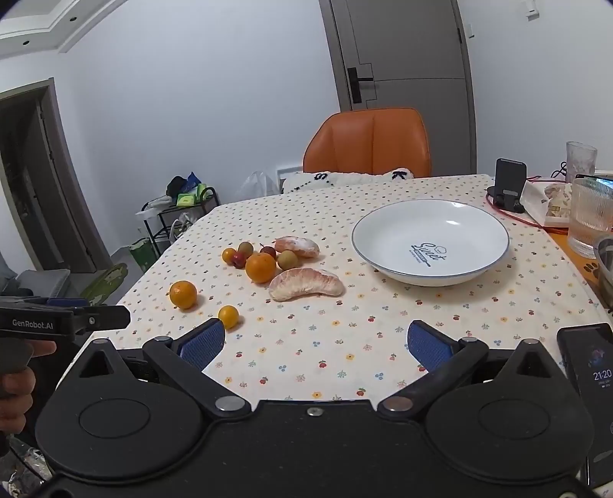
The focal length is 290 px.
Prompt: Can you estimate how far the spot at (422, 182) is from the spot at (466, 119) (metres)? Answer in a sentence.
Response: My estimate is 1.378 m.

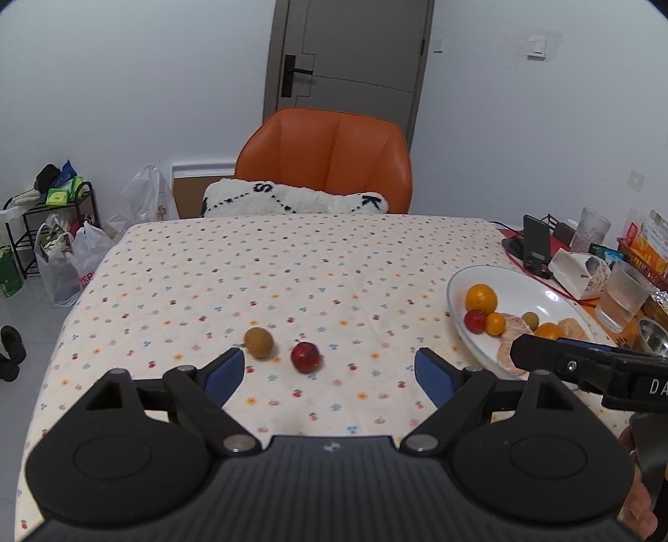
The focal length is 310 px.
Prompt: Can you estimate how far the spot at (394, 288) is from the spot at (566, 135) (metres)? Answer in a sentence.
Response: My estimate is 0.958 m.

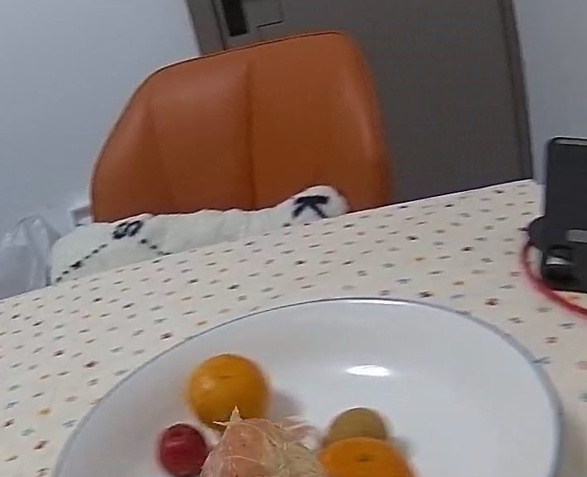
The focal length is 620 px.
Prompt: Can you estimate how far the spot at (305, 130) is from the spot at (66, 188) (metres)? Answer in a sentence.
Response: My estimate is 1.188 m.

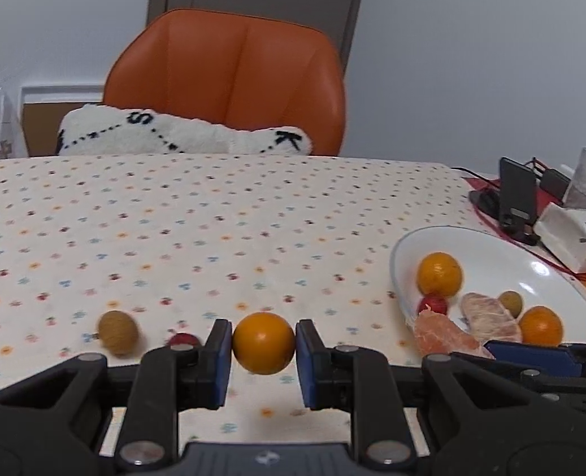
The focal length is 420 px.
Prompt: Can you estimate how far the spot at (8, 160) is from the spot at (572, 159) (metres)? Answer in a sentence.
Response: My estimate is 1.123 m.

